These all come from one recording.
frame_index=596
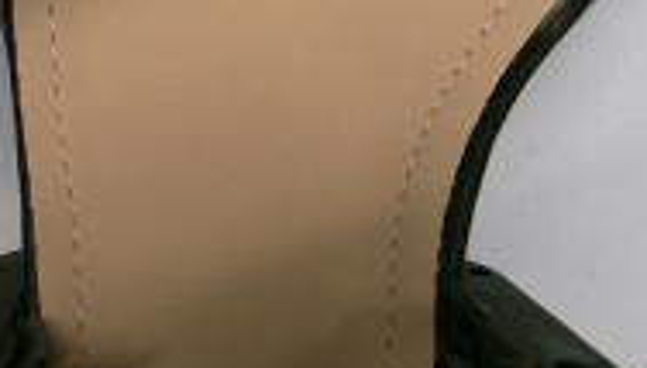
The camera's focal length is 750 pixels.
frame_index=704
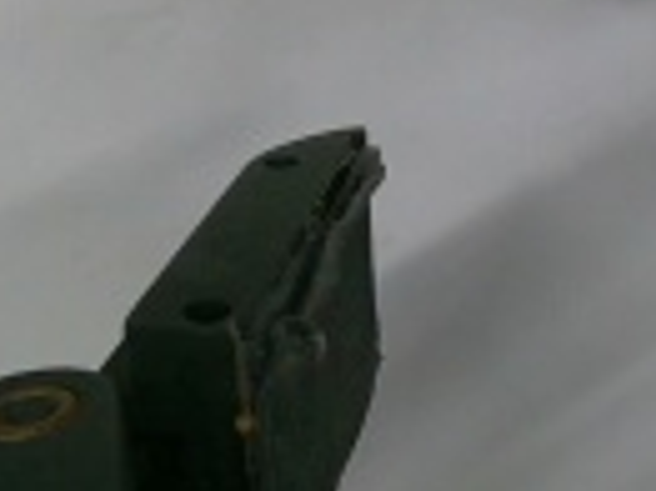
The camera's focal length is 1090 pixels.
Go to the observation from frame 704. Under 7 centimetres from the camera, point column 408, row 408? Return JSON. {"answer": false}
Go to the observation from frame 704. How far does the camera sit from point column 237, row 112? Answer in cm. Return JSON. {"answer_cm": 13}
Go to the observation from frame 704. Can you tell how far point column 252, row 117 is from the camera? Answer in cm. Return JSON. {"answer_cm": 13}
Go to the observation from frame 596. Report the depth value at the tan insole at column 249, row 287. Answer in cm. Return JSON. {"answer_cm": 8}
